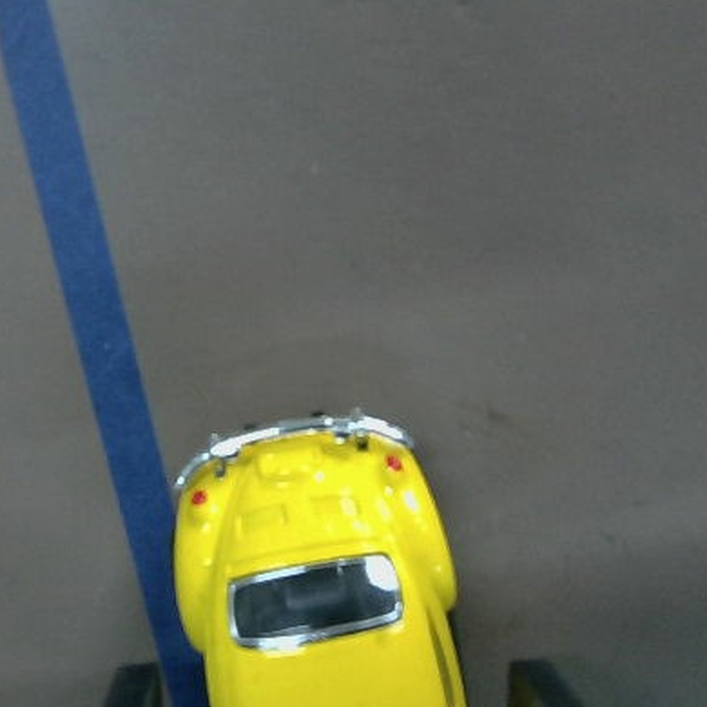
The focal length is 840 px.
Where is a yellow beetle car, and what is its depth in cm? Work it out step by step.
Location: (312, 557)
Endpoints: (205, 657), (447, 617)
Size in pixels = √((447 - 205)² + (657 - 617)²) = 245 px
Physical size ≈ 3.8 cm
Distance = focal length · physical size / size in pixels = 840 · 3.8 / 245 = 13.0 cm
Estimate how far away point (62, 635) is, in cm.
16.6
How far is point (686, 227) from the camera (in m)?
0.14
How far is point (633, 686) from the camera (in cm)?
16.3
